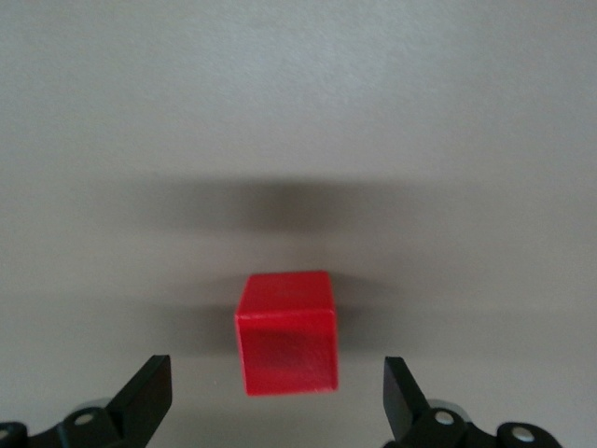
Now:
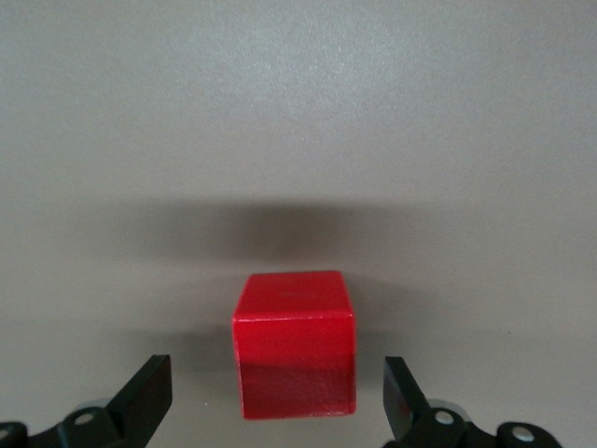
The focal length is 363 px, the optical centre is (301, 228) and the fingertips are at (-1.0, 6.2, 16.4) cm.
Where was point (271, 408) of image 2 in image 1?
[269, 386]
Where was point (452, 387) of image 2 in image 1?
[445, 365]
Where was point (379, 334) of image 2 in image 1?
[372, 309]
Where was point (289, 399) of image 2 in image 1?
[283, 379]
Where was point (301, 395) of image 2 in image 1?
[293, 376]
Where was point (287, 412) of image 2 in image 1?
[282, 389]
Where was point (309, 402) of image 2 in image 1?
[299, 382]
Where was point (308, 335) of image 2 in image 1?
[297, 328]
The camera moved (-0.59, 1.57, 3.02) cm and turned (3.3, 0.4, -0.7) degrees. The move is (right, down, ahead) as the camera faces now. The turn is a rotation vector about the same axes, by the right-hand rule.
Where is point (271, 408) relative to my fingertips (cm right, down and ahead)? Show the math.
Same point in image 1: (269, 386)
Lens distortion: small
With the camera's turn undone = (269, 386) rotated by (-3.3, -0.4, 0.7) degrees = (263, 411)
Shift in x = 263 - 271 = -8 px, too small to triangulate
Depth by eye ≈ 14.6 cm
Right of the camera = (x - centre x) * depth / focal length = (271 - 301) * 14.6 / 363 = -1.2 cm
Down from the camera = (y - centre y) * depth / focal length = (408 - 228) * 14.6 / 363 = 7.2 cm
Offset = (right, down, depth) - fingertips = (-1.2, 7.2, 14.6) - (-1.0, 6.2, 16.4) = (-0.2, 1.0, -1.8) cm
Would closing now pinch that exact spot? yes
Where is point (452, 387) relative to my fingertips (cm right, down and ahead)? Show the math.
Same point in image 1: (445, 365)
Lens distortion: small
With the camera's turn undone = (445, 365) rotated by (-3.3, -0.4, 0.7) degrees = (444, 391)
Shift in x = 444 - 452 = -8 px, too small to triangulate
Depth by eye ≈ 20.3 cm
Right of the camera ≈ 8.6 cm
Down from the camera ≈ 9.0 cm
Offset = (right, down, depth) - fingertips = (8.6, 9.0, 20.3) - (-1.0, 6.2, 16.4) = (9.6, 2.8, 3.9) cm
Would closing now pinch that exact spot? no
